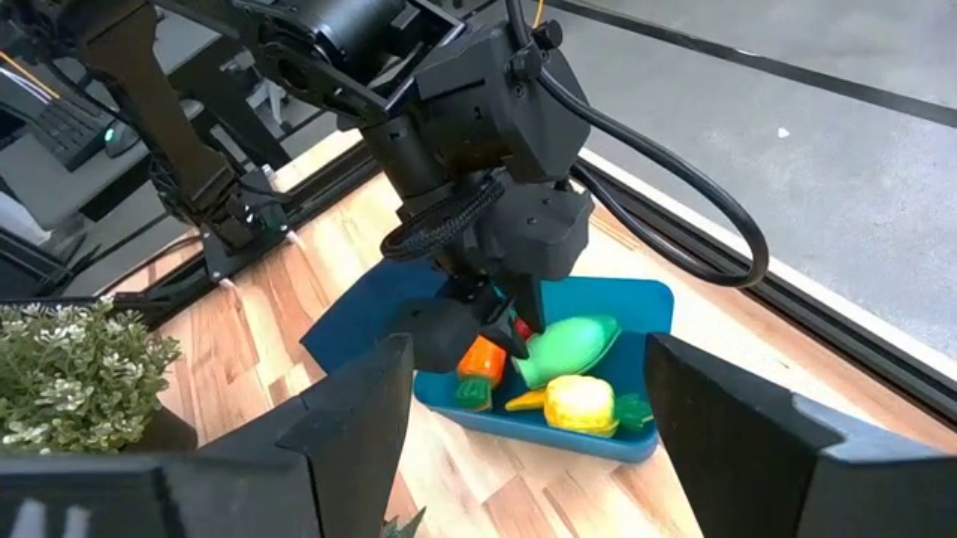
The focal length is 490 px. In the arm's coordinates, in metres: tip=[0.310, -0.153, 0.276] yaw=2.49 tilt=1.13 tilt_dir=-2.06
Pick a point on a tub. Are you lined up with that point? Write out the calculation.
Tub: at (636, 305)
Going straight down, the gripper lands: below the image
Gap right in the image: about 0.031 m
Gap up in the image: about 0.181 m
Image right, in the arm's axes = (cos(yaw), sin(yaw)) = (cos(2.49), sin(2.49)) = (-0.795, 0.606)
Image up, in the arm's axes = (-sin(yaw), cos(yaw)) = (-0.606, -0.795)
Move = gap right * image right + gap up * image up = 0.031 * (-0.795, 0.606) + 0.181 * (-0.606, -0.795) = (-0.134, -0.125) m
New position = tip + move = (0.310, -0.153) + (-0.134, -0.125) = (0.176, -0.278) m
Length of the move = sqrt((-0.134)^2 + (-0.125)^2) = 0.183 m
Lined up (within 0.02 m)? 0.183 >= 0.02, so no
